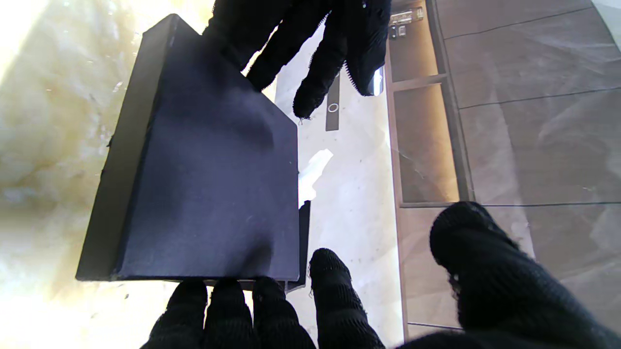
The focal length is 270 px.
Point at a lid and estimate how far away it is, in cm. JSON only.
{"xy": [218, 183], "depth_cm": 13.1}
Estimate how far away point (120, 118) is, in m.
0.121
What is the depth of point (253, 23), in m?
0.174
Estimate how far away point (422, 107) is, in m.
0.657
